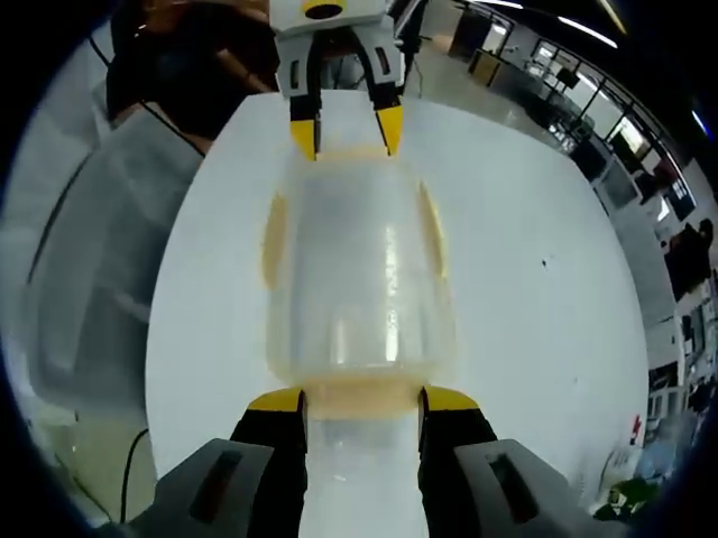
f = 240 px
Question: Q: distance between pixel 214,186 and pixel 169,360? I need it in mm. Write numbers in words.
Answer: two hundred fifty-six millimetres

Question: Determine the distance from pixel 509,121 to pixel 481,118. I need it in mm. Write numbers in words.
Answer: three thousand forty-five millimetres

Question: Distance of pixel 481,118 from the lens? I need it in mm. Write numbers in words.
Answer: five hundred twenty-five millimetres

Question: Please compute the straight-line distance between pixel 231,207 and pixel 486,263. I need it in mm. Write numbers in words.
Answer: three hundred fifty-nine millimetres

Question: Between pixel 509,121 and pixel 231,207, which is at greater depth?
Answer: pixel 509,121

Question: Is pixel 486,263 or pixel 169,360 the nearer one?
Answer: pixel 169,360

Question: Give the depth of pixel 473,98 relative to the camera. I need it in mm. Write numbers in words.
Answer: two thousand four hundred sixty-five millimetres

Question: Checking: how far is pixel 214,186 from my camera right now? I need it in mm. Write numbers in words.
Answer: two hundred ninety-five millimetres

